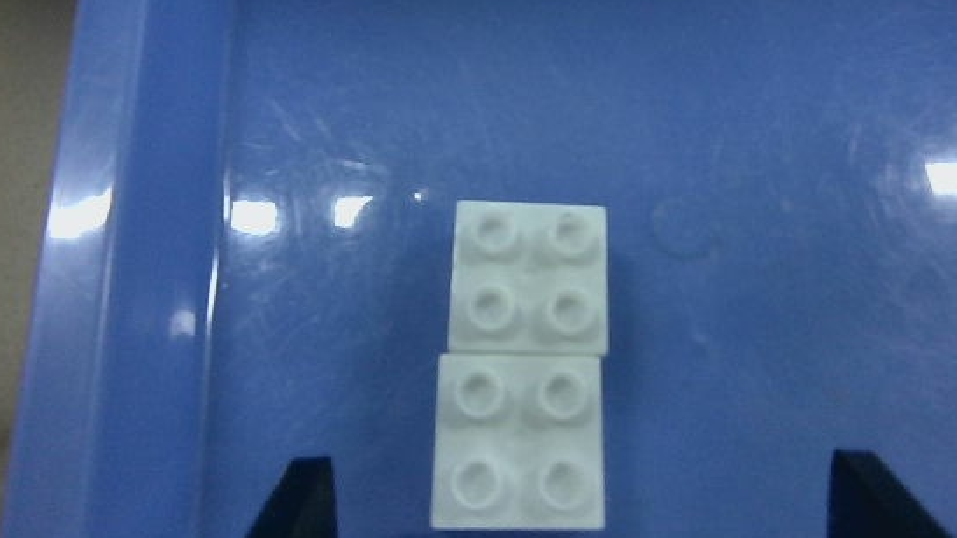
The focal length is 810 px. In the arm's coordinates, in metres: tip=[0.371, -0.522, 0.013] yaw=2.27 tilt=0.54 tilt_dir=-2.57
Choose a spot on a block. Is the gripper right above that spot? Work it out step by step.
Block: at (519, 417)
Spot straight below the gripper: (578, 479)
Gap right in the image ≈ -0.012 m
Gap up in the image ≈ 0.010 m
Image right, in the arm's axes = (cos(yaw), sin(yaw)) = (cos(2.27), sin(2.27)) = (-0.644, 0.765)
Image up, in the arm's axes = (-sin(yaw), cos(yaw)) = (-0.765, -0.644)
Move = gap right × image right + gap up × image up = -0.012 × (-0.644, 0.765) + 0.010 × (-0.765, -0.644) = (0.000, -0.016) m
New position = tip + move = (0.371, -0.522) + (0.000, -0.016) = (0.371, -0.538) m
Length of the move = √(0.000² + (-0.016)²) = 0.016 m
Lined up (within 0.02 m)? 0.016 < 0.02, so yes
